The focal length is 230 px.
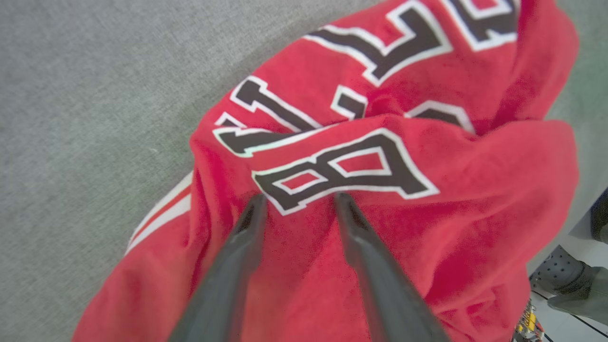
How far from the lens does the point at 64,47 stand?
96mm

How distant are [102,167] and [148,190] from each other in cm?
2.7

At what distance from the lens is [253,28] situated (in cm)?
13.7

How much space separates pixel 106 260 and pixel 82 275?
0.61 inches

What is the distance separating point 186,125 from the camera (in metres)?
0.13

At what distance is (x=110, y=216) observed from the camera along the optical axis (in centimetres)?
12.8

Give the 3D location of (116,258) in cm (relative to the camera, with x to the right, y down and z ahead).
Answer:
(-10.5, 5.2, 12.9)

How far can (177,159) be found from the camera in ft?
0.44

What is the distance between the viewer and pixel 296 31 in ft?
0.46

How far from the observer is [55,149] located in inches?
4.67

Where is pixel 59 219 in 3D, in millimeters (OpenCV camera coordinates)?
(-133, 29, 123)

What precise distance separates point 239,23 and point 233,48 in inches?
0.57

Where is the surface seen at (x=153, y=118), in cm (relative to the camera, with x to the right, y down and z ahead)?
(-8.3, -2.6, 12.9)

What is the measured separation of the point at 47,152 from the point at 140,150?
48mm

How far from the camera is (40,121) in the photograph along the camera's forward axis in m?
0.11

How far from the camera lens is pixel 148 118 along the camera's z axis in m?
0.13

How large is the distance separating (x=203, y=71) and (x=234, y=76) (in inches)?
0.67

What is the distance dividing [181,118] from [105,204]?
0.06m
